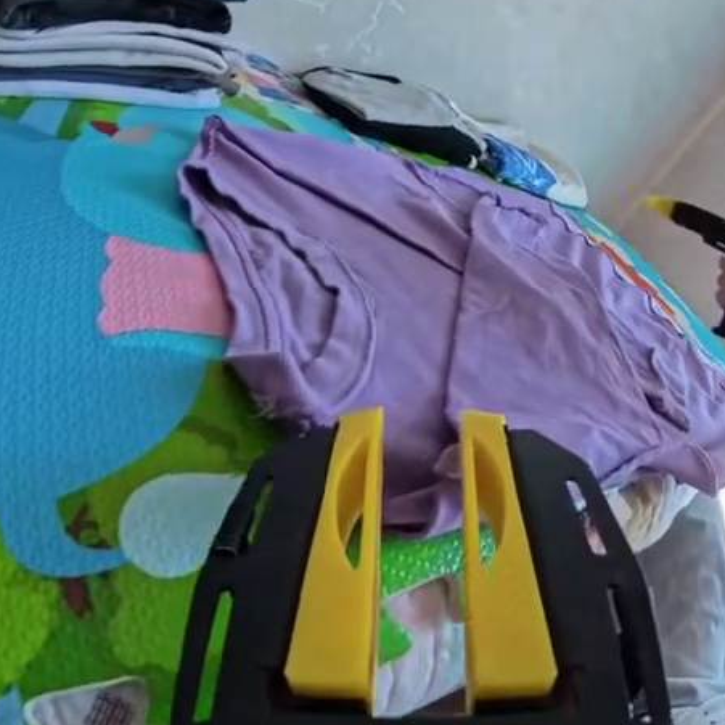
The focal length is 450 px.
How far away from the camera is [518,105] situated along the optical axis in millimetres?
1284

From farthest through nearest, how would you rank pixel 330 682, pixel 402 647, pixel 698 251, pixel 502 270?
pixel 698 251 > pixel 502 270 > pixel 402 647 > pixel 330 682

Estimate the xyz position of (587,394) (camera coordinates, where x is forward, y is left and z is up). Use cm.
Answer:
(39.0, -21.1, -2.7)

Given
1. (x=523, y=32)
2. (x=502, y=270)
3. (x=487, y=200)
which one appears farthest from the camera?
(x=523, y=32)

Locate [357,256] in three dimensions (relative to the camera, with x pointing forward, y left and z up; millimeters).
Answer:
(428, 6, 101)

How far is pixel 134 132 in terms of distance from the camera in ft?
1.487

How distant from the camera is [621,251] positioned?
104.6 cm

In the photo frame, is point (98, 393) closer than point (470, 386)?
Yes

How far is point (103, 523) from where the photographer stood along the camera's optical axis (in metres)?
0.188

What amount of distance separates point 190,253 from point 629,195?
7.224 feet

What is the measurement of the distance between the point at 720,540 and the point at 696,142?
2.006 metres

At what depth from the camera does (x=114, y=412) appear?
0.748 feet

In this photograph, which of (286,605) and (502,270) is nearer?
(286,605)

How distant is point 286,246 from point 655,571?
703 mm

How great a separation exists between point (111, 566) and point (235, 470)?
0.083 m

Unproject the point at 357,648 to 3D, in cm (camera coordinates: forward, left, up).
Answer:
(6.2, 0.2, -4.4)

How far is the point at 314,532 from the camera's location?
0.084 meters

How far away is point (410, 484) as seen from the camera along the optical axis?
0.894 ft

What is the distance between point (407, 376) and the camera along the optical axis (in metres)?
0.331

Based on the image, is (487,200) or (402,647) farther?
(487,200)

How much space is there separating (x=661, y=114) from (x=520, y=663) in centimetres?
218.9

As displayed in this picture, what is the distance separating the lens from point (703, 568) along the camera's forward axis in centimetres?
54.2
